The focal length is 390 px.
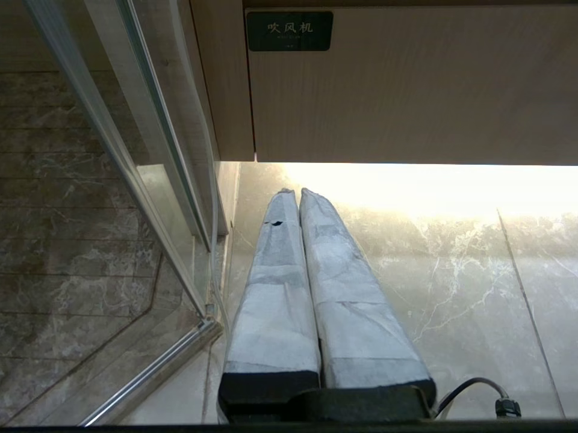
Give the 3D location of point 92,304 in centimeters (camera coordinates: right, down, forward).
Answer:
(-34.0, 15.3, 64.8)

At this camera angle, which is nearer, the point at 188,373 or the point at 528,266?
the point at 188,373

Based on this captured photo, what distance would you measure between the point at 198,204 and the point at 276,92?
8.01 inches

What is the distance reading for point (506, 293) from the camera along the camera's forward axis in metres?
0.697

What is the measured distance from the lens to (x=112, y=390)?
574mm

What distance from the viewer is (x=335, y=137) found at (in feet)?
1.903

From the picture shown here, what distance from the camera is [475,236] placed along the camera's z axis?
0.759 m

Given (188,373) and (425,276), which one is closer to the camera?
(188,373)

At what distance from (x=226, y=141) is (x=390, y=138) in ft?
0.793

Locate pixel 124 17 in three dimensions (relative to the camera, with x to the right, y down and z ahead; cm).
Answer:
(-14.3, -17.3, 33.0)

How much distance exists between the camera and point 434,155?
24.14 inches

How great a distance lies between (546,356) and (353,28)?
22.88 inches

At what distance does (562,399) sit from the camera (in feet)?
1.977

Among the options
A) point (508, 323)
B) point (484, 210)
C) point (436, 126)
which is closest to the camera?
point (436, 126)

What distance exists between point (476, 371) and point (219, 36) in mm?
611

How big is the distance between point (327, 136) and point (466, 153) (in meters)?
0.217

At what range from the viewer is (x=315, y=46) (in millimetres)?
455

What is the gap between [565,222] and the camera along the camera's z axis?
0.779 meters

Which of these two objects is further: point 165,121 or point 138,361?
point 138,361

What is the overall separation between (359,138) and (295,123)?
98 millimetres

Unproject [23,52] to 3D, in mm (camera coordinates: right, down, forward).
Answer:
(-655, -407, 921)

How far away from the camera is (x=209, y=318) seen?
627 mm

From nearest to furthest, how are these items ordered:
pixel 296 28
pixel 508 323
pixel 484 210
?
pixel 296 28
pixel 508 323
pixel 484 210
